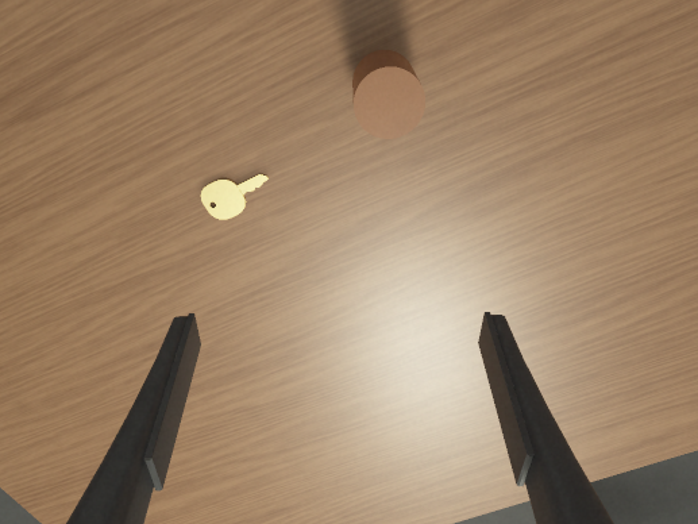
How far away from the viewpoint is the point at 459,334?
15.66 inches

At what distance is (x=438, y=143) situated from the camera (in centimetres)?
32.9

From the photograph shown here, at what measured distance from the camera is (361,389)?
42.3cm

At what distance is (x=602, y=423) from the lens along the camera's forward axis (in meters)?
0.441

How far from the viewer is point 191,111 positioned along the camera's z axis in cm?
31.9

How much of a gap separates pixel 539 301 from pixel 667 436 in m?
0.178

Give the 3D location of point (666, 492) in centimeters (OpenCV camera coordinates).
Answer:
(97.6, 70.8, 174.3)

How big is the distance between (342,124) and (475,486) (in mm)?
328

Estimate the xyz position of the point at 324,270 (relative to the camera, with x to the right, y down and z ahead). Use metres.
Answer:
(-0.016, 0.006, 0.372)

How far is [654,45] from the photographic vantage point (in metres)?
0.302

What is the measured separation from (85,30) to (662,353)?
16.76 inches

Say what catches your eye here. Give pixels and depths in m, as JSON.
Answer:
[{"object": "key", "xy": [228, 195], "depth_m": 0.341}]

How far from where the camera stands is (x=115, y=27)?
0.974 feet

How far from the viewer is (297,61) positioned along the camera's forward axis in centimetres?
30.6

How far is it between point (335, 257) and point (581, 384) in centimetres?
21.2
